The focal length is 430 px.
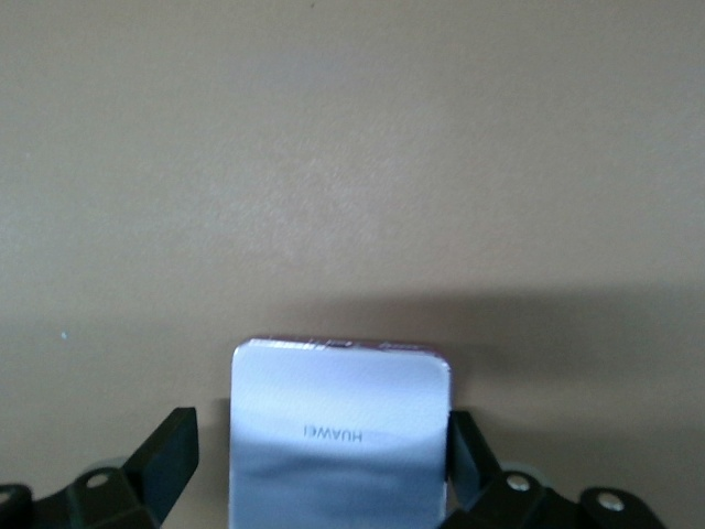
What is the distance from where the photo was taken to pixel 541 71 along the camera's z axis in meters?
0.146

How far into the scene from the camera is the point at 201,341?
0.536 ft

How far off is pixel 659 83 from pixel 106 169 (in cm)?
20.4

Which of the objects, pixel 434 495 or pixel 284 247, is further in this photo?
pixel 284 247

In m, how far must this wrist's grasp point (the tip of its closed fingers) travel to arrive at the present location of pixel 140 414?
0.074

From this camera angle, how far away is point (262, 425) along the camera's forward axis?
14.0cm

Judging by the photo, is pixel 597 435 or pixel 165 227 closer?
pixel 597 435

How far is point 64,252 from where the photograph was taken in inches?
6.73

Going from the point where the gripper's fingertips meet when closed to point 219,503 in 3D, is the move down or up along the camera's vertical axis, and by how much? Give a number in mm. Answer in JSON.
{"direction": "down", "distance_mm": 31}

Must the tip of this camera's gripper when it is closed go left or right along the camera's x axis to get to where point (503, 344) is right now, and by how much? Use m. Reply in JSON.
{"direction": "right", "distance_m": 0.063}

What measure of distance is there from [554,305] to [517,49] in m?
0.090

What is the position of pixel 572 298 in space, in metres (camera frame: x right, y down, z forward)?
(0.074, 0.011, 0.145)

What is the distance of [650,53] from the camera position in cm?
14.1

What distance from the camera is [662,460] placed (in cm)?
14.1

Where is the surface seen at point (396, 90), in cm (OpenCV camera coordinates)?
(1.5, -6.3, 15.3)

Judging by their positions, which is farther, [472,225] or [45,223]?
[45,223]

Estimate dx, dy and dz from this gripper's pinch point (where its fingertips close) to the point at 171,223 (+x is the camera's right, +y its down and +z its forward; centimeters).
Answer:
(-6.1, -7.6, 0.1)

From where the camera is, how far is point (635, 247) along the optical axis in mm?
142

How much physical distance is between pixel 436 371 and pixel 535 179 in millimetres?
74

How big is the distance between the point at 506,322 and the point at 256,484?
0.331 feet

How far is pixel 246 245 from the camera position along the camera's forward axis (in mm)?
161

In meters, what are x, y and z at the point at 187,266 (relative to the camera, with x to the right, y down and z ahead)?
(-0.065, 0.000, 0.164)

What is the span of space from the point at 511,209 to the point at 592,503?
3.54 inches

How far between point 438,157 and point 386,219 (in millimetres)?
29

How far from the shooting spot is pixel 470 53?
0.149 meters
